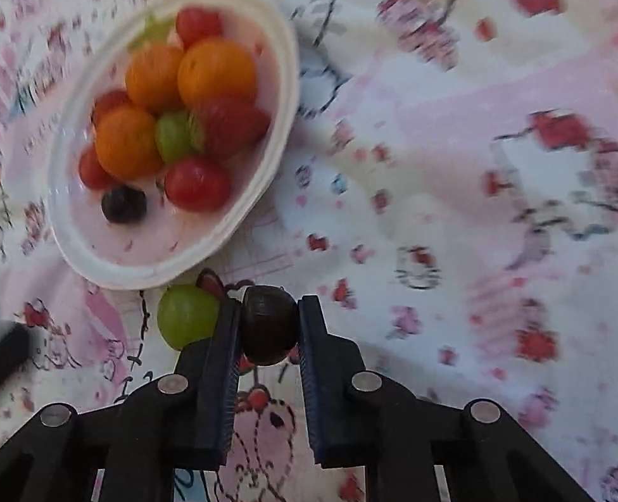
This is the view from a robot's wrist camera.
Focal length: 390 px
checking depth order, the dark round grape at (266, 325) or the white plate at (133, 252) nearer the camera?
The dark round grape.
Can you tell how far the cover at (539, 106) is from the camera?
Approx. 0.125 m.
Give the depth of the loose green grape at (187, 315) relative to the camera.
Approx. 0.171 m.
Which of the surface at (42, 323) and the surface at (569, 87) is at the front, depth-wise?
The surface at (569, 87).
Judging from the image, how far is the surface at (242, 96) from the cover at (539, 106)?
Approx. 0.141 m.
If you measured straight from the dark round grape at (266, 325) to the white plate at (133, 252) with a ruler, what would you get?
Approx. 0.133 m.
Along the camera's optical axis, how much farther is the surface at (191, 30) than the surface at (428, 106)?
Approx. 0.047 m.
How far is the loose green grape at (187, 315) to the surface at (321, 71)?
Approx. 0.134 m.
